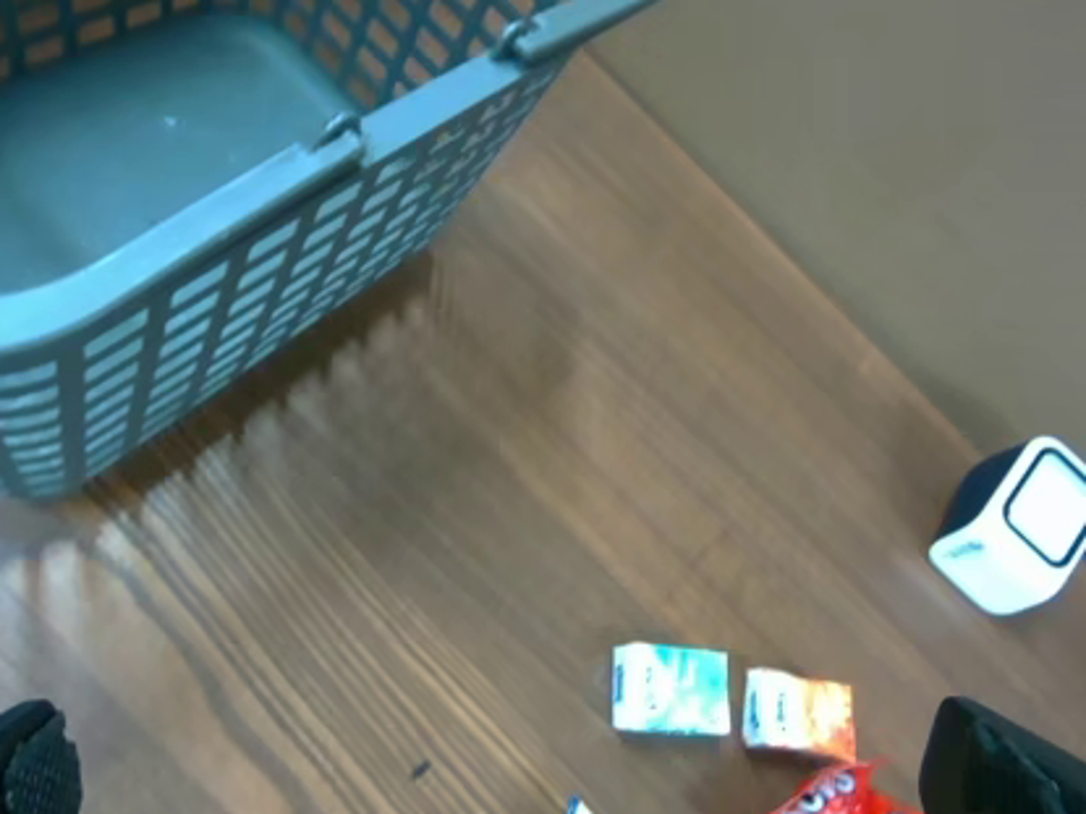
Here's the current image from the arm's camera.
From the camera's view, compared with the snack packet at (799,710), is the basket at (43,184) right or left?
=> Left
Does the basket at (43,184) need to move down or up in the image so that it reaches the snack packet?
=> Down
Does the snack packet have a width below 0.1 meters? Yes or no?
=> Yes
